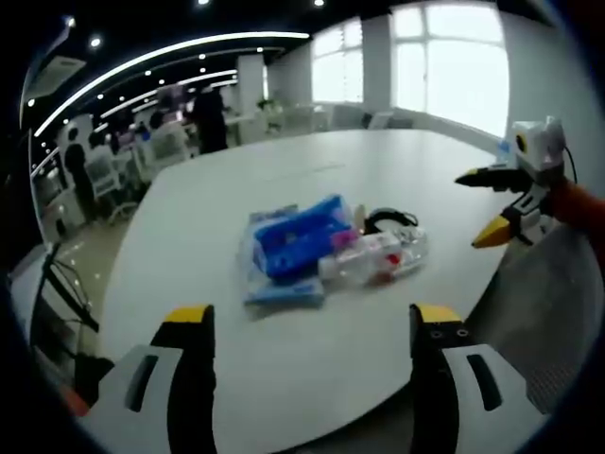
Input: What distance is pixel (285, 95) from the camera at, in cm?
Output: 511 cm from the camera.
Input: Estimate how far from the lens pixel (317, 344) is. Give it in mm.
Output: Roughly 201 mm.
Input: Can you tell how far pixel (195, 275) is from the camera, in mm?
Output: That's 286 mm.
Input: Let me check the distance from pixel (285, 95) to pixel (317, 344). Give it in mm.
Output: Just about 6334 mm.
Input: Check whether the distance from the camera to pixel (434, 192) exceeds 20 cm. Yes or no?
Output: yes
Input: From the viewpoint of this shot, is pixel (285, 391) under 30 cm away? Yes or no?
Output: yes
